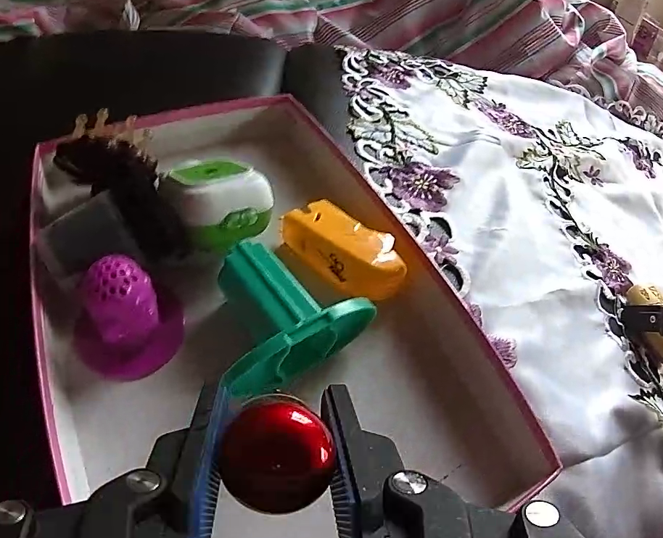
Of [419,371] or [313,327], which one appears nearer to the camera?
[313,327]

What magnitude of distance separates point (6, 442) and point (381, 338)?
0.19 metres

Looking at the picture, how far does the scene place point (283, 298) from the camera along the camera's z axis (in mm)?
187

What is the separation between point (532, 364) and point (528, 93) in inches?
16.17

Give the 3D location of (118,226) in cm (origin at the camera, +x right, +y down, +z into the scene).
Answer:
(-9.8, -2.0, 18.9)

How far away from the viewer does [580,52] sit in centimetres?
59.6

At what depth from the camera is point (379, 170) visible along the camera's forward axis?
1.073 ft

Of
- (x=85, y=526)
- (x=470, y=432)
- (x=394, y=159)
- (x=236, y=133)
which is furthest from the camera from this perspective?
(x=394, y=159)

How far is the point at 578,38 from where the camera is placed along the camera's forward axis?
1.992 feet

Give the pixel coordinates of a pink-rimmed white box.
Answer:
(479, 352)

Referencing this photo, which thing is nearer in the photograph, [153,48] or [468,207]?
[468,207]

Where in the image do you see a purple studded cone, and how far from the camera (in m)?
(124, 312), 0.174 m

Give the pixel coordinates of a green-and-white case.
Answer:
(222, 200)

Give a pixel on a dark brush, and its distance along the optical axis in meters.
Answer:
[131, 185], 0.194 meters

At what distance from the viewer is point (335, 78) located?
0.42 metres

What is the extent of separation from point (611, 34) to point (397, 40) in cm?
40.4

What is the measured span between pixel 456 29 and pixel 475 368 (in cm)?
61.7

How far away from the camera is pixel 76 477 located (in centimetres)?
14.2

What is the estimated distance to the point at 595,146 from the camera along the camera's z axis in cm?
46.7

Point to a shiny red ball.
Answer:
(278, 457)

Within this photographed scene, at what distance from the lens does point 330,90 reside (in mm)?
399

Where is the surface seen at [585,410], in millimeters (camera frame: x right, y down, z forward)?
(151, 80, 222)
